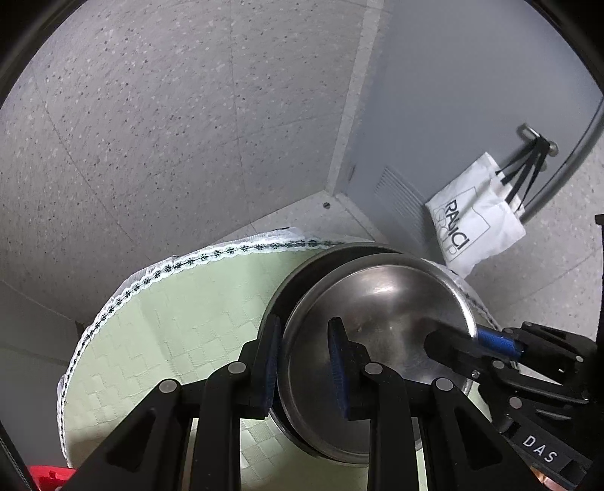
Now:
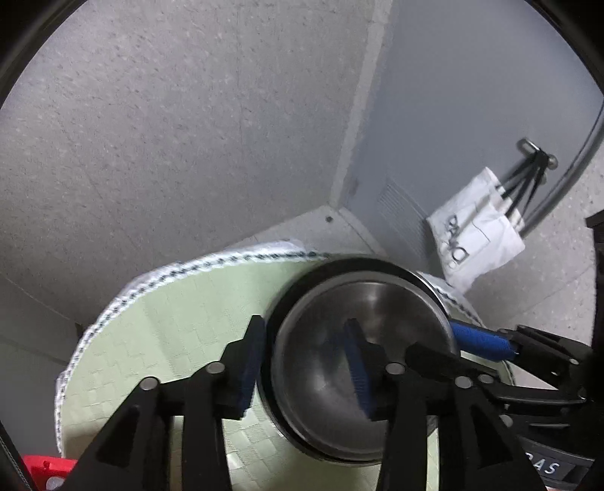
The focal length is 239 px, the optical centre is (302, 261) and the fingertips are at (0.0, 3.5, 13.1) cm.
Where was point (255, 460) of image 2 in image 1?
[261, 459]
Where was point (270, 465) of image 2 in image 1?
[276, 463]
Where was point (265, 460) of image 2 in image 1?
[271, 459]
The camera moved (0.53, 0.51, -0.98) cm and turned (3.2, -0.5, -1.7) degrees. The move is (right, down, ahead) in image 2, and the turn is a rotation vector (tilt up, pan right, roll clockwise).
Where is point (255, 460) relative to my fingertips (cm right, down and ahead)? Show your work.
Same point in image 1: (261, 459)
Lens distortion: too large to triangulate
Estimated depth ≈ 18.6 cm
Right of the camera ≈ -5.1 cm
Down from the camera ≈ 21.4 cm
Offset = (right, down, depth) − fingertips = (-5.1, 21.4, 18.6) − (0.0, 3.5, 13.1) = (-5.1, 17.9, 5.5) cm
Is that point where the fingertips would close? no
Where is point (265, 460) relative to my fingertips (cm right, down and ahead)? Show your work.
Same point in image 1: (271, 459)
Lens distortion: too large to triangulate
Estimated depth ≈ 18.7 cm
Right of the camera ≈ -4.0 cm
Down from the camera ≈ 21.3 cm
Offset = (right, down, depth) − fingertips = (-4.0, 21.3, 18.7) − (0.0, 3.5, 13.1) = (-4.0, 17.8, 5.6) cm
Is that point where the fingertips would close? no
